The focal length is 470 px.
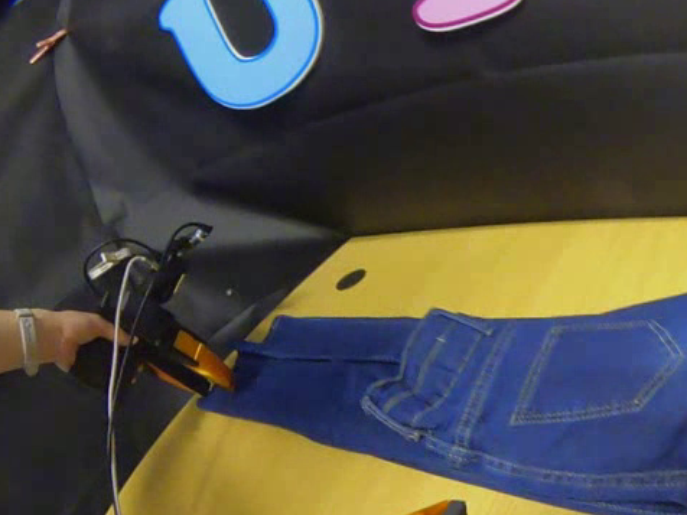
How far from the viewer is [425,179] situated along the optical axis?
611 millimetres

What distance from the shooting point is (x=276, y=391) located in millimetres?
548

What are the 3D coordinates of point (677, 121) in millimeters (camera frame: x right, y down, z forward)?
(301, -167, 346)

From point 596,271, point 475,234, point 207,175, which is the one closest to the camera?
point 596,271

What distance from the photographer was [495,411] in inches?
12.33

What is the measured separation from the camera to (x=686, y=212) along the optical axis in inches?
16.00

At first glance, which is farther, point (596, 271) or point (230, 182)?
point (230, 182)

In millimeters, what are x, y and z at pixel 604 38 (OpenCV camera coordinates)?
(208, -245, 340)

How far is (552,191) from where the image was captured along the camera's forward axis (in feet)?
1.66

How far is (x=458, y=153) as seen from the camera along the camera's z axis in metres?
0.55

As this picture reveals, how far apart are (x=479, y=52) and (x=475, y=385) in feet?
1.23

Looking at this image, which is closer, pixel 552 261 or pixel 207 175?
pixel 552 261

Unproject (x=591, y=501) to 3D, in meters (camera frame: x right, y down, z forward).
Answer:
(0.133, 0.166, 0.208)

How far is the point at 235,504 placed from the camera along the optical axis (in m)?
0.42

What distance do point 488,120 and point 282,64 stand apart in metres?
0.31

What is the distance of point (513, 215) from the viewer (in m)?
0.57

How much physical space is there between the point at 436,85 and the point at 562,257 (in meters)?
0.27

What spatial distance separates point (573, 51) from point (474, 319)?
0.31 meters

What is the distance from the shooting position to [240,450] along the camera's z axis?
0.50 metres

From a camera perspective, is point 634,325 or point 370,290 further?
point 370,290

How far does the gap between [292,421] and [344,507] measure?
5.85 inches

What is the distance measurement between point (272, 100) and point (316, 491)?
22.04 inches

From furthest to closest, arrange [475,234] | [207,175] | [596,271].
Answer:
1. [207,175]
2. [475,234]
3. [596,271]
